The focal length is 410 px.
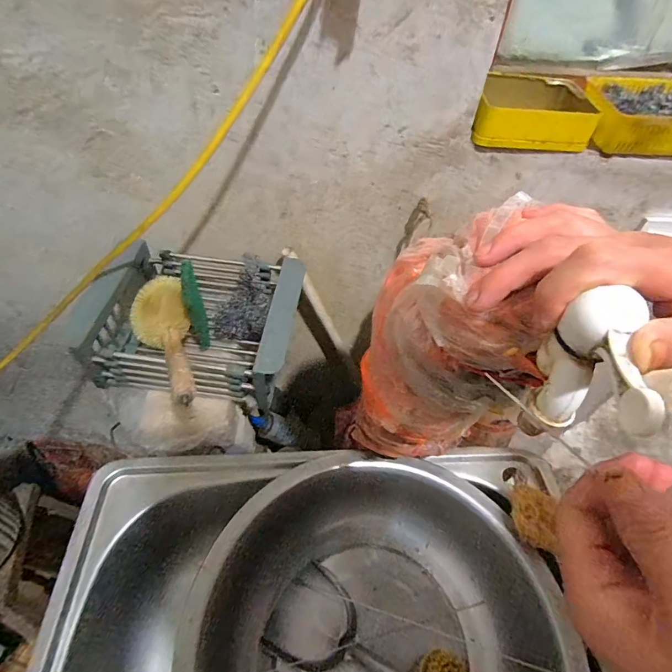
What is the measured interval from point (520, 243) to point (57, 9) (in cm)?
50.7

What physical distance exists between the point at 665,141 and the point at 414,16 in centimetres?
34.7

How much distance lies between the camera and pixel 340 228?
0.595 meters

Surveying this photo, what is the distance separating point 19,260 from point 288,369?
0.478m

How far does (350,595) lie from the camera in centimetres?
47.3

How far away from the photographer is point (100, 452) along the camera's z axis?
41.62 inches

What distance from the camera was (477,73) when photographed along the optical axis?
1.494 feet

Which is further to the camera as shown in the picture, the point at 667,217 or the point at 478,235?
the point at 667,217

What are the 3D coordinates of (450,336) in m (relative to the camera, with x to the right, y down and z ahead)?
(0.071, 0.000, 0.254)

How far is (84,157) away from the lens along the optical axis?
0.513 m

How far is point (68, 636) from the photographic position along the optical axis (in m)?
0.361

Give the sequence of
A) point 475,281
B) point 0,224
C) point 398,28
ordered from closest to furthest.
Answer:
1. point 475,281
2. point 398,28
3. point 0,224

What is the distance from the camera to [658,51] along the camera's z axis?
1.838ft

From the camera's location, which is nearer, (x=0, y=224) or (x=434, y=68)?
(x=434, y=68)

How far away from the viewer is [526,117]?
0.484m

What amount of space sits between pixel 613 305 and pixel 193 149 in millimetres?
499

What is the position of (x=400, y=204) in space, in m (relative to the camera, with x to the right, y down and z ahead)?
(0.090, -0.183, 0.567)

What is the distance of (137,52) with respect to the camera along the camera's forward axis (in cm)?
43.6

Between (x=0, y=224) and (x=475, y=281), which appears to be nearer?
(x=475, y=281)

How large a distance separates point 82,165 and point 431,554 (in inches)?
25.85

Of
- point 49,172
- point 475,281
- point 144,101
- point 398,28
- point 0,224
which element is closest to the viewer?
point 475,281

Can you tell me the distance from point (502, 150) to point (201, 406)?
0.499 m

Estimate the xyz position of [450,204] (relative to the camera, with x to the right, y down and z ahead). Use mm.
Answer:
(161, -184, 571)
